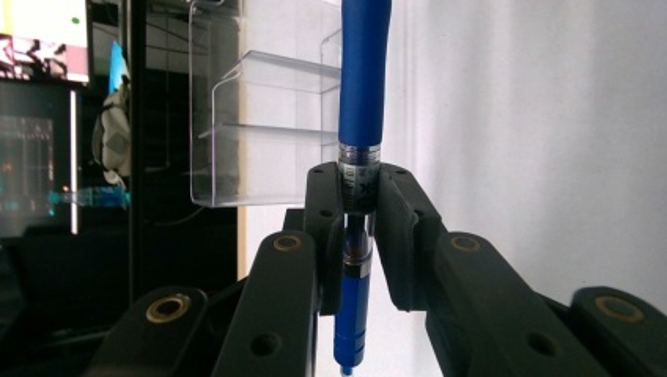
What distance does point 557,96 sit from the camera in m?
0.132

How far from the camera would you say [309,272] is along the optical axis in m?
0.063

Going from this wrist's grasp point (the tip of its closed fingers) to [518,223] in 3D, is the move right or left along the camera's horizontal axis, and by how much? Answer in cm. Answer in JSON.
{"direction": "right", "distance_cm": 7.0}

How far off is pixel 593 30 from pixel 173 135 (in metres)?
1.782

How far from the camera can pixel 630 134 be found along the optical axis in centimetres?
11.4

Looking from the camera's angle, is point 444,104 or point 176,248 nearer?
point 444,104

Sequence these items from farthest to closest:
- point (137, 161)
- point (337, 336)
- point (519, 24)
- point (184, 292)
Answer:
point (137, 161)
point (519, 24)
point (337, 336)
point (184, 292)

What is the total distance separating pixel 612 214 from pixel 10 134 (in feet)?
5.894

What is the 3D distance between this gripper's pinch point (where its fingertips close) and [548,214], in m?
0.080

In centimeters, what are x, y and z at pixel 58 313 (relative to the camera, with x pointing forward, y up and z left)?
(141.1, -52.0, 114.5)

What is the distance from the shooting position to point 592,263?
123 millimetres

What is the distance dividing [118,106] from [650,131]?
4.269 ft

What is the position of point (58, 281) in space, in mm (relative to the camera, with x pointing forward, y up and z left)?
(1399, -386, 1136)

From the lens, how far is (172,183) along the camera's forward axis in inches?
64.95

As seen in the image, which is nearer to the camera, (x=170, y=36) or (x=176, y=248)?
(x=176, y=248)

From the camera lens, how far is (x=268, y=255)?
0.222ft

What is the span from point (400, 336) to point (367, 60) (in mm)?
179

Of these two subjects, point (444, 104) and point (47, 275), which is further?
point (47, 275)

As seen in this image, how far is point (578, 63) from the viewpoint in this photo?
12.6 centimetres

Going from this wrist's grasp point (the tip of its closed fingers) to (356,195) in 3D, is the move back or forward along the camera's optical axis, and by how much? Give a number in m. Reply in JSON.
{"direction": "back", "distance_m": 0.018}

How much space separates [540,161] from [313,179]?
3.92 inches

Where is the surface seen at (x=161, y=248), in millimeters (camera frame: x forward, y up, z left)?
(1578, -280, 801)

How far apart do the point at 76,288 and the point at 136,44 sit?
3.484ft

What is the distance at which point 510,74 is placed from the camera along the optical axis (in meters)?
0.148

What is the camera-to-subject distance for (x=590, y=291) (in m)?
0.061

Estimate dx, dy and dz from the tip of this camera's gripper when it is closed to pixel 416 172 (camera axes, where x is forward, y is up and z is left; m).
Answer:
(0.081, 0.017, -0.037)

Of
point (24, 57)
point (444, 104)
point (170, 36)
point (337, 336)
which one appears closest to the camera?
point (337, 336)
